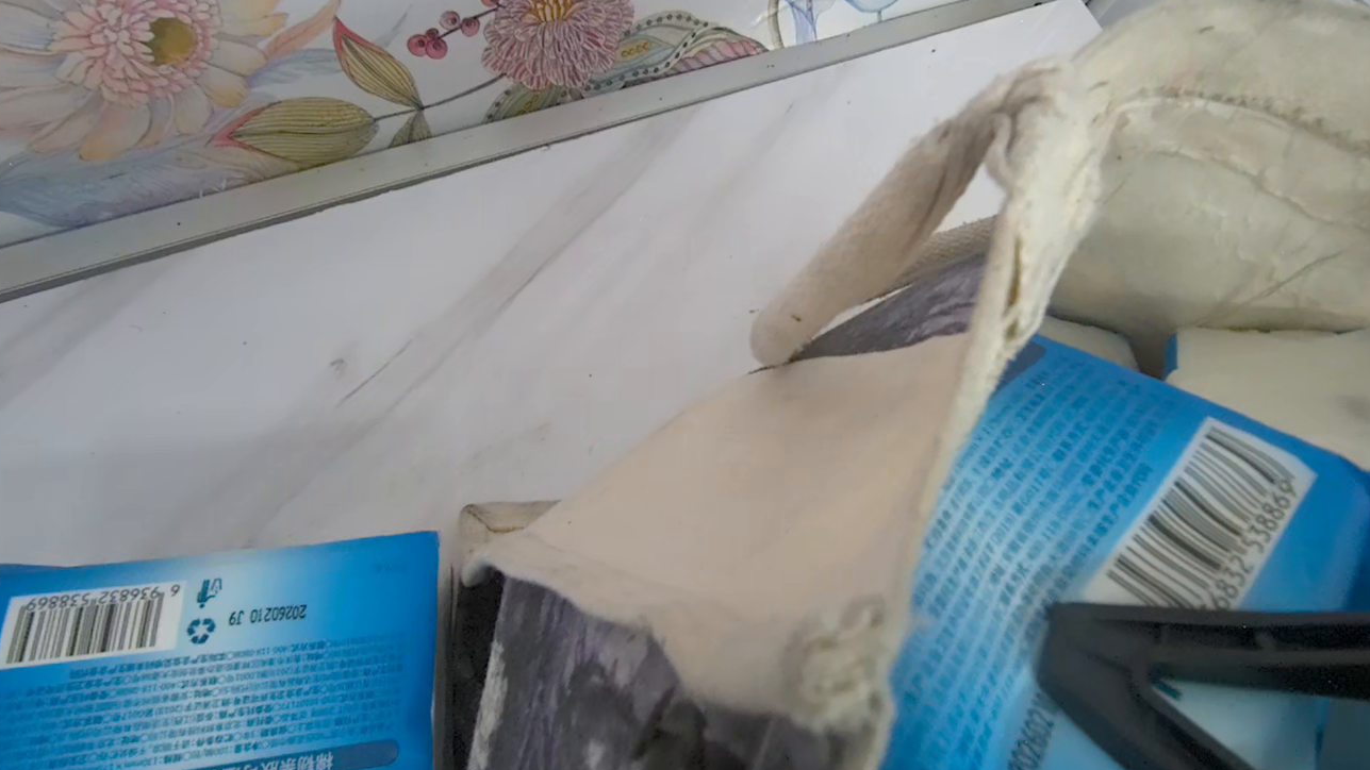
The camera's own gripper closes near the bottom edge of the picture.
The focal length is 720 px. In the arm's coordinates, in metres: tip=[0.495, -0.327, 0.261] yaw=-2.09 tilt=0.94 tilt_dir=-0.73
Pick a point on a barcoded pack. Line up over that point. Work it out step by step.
Barcoded pack: pixel (193, 714)
Going straight down, the gripper lands at: (742, 746)
Offset right in the image ≈ -0.126 m
Offset up in the image ≈ 0.002 m
Image right, in the arm's axes = (cos(yaw), sin(yaw)) = (cos(-2.09), sin(-2.09)) = (-0.496, -0.868)
Image up, in the arm's axes = (-sin(yaw), cos(yaw)) = (0.868, -0.496)
Move = offset right · image right + offset up · image up = -0.126 · (-0.496, -0.868) + 0.002 · (0.868, -0.496) = (0.064, 0.108) m
New position = tip + move = (0.495, -0.327) + (0.064, 0.108) = (0.559, -0.219) m
Distance to move = √(0.064² + 0.108²) = 0.126 m
Lined up before moving (within 0.02 m)? 0.126 ≥ 0.02, so no
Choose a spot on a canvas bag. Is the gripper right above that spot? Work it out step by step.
Canvas bag: pixel (1272, 164)
Going straight down, the gripper lands at: (742, 746)
Offset right in the image ≈ 0.128 m
Offset up in the image ≈ 0.111 m
Image right, in the arm's axes = (cos(yaw), sin(yaw)) = (cos(-2.09), sin(-2.09)) = (-0.496, -0.868)
Image up, in the arm's axes = (-sin(yaw), cos(yaw)) = (0.868, -0.496)
Move = offset right · image right + offset up · image up = 0.128 · (-0.496, -0.868) + 0.111 · (0.868, -0.496) = (0.033, -0.166) m
New position = tip + move = (0.495, -0.327) + (0.033, -0.166) = (0.528, -0.493) m
Distance to move = √(0.033² + (-0.166)²) = 0.169 m
Lined up (within 0.02 m)? 0.169 ≥ 0.02, so no
